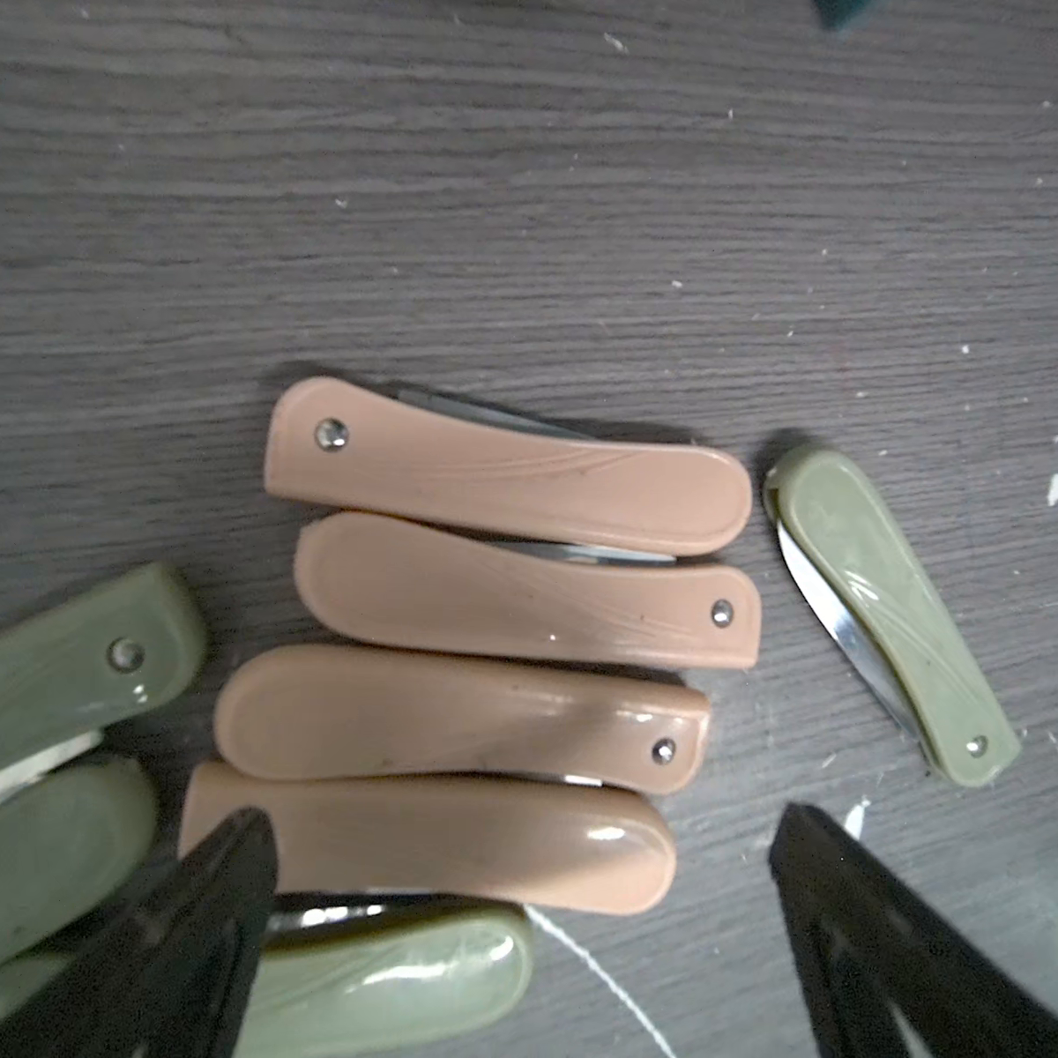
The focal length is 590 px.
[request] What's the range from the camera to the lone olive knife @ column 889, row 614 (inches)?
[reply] 5.5 inches
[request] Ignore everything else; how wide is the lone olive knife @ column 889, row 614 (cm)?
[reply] 2.6 centimetres
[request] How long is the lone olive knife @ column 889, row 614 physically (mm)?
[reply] 98 millimetres
